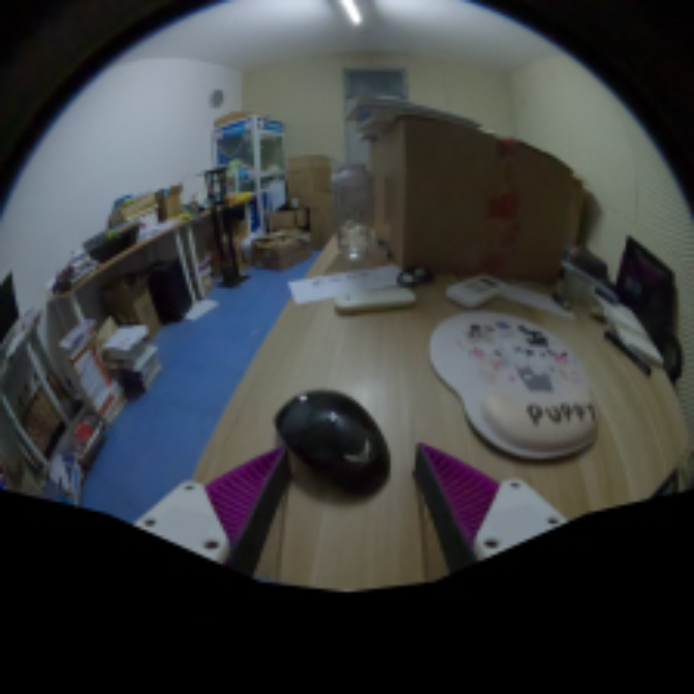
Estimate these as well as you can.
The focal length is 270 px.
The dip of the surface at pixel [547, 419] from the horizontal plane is 4 deg.
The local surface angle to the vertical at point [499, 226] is 2 deg.
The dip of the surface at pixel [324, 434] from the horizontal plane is 20 deg.
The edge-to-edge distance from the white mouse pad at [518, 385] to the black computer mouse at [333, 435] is 86 millimeters.
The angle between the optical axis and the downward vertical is 53 deg.
